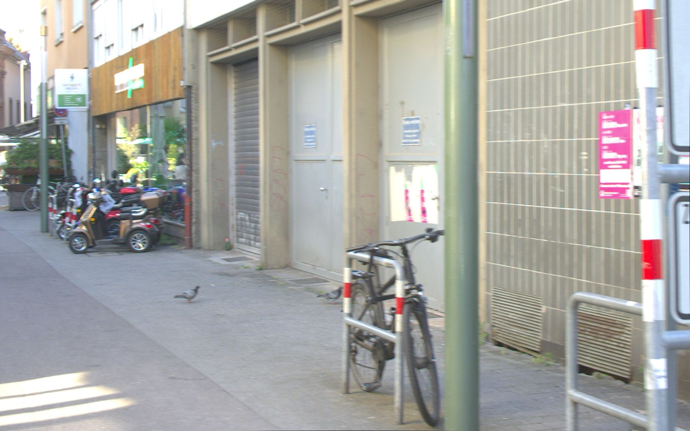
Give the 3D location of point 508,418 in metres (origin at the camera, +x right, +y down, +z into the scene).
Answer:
(1.01, 1.25, 7.46)

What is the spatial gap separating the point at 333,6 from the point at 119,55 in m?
15.6

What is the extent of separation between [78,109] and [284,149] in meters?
21.3

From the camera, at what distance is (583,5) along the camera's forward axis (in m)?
8.77

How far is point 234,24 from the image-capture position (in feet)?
62.7

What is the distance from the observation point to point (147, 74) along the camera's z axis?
25029 millimetres

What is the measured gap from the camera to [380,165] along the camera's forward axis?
13.6 meters

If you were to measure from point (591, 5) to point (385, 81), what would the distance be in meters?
5.14

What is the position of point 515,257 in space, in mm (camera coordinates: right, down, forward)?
(1386, 372, 9899)

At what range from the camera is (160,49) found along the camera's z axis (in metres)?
23.9

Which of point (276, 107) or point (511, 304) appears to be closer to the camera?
point (511, 304)

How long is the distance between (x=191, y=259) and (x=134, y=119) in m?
9.78

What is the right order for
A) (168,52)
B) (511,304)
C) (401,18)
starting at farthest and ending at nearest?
(168,52), (401,18), (511,304)

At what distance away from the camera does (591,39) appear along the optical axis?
8.72m

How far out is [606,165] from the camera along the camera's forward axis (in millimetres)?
8529

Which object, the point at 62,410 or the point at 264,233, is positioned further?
the point at 264,233

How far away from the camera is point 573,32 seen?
29.3ft

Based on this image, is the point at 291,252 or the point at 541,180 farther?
the point at 291,252

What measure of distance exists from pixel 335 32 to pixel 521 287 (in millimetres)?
6010

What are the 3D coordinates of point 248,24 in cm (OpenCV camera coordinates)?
(-142, -280, 1858)

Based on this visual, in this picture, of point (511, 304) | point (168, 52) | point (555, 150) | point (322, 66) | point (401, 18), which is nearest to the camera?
point (555, 150)

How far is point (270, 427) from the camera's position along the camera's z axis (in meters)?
7.23

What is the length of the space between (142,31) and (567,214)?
60.8ft
